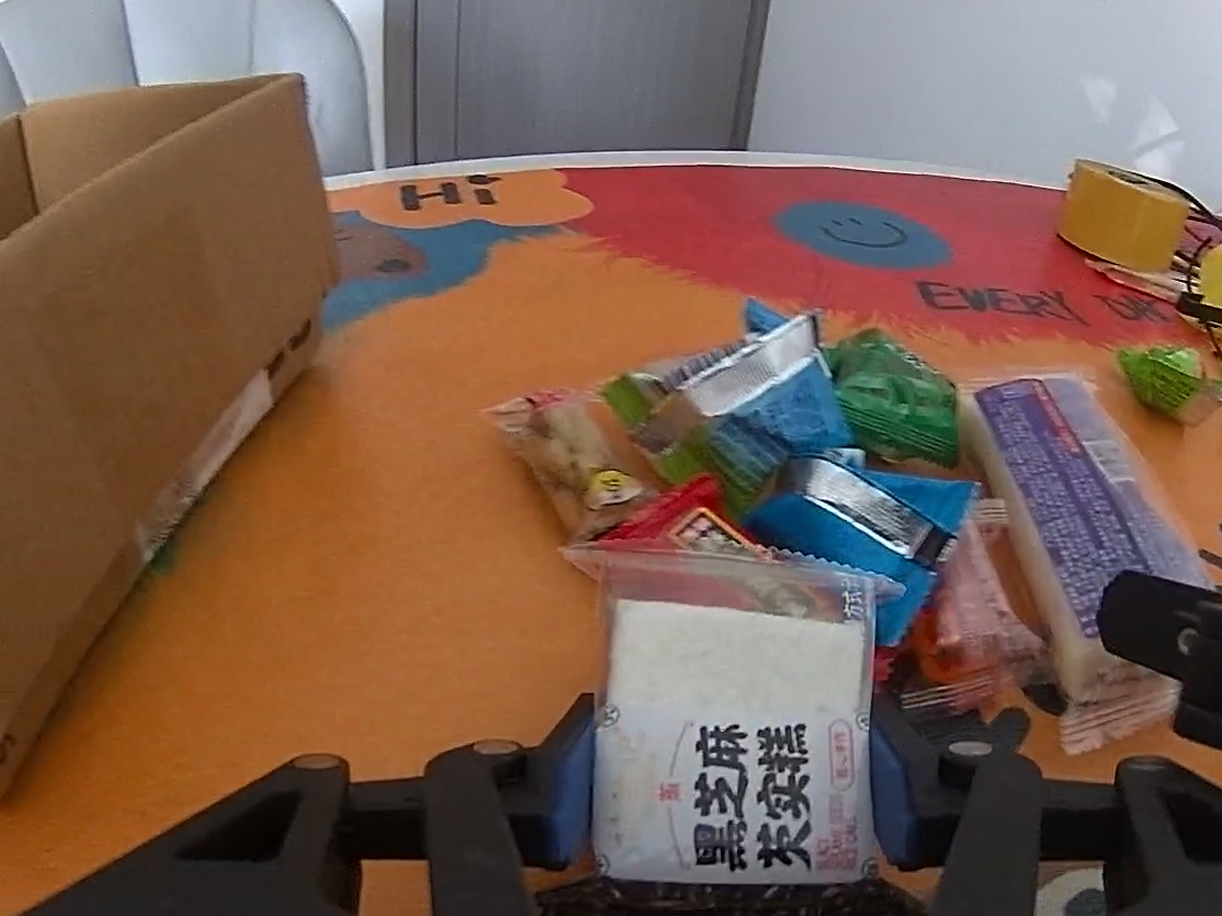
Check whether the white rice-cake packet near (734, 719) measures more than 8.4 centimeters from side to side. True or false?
false

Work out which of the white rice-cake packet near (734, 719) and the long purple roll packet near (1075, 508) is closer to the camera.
The white rice-cake packet is nearer.

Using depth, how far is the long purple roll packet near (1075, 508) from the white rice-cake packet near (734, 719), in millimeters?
Just about 125 millimeters.

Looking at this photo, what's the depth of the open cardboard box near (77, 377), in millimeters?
127 millimeters from the camera.

